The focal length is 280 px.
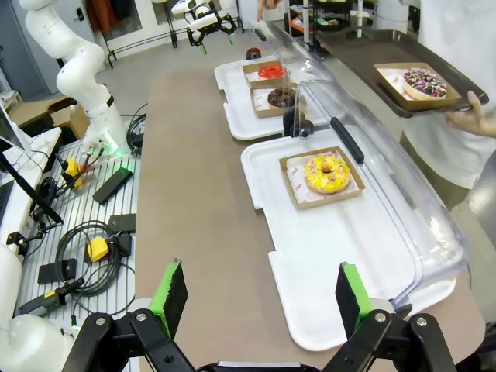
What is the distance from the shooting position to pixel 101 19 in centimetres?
292.8

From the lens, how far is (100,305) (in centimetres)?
61.1

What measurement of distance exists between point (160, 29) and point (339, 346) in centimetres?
427.5

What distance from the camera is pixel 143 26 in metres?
3.363

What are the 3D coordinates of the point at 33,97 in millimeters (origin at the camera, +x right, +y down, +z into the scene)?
(-3427, -1516, 3346)

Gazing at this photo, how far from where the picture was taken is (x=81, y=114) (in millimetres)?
2360

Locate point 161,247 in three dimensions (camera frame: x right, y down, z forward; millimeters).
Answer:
(-173, 109, 536)

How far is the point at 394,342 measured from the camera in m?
0.083

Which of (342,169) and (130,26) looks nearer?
(342,169)

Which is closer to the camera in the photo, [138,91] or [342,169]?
[342,169]

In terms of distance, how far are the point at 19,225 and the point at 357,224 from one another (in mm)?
1010

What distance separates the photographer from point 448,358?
62 mm

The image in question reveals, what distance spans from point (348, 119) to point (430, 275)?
10.32 inches

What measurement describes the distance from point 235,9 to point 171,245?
3.995 metres

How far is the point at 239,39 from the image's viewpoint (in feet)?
10.829

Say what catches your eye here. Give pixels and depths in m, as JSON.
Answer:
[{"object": "yellow donut", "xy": [326, 173], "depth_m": 0.568}]

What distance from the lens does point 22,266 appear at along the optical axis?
0.694 meters
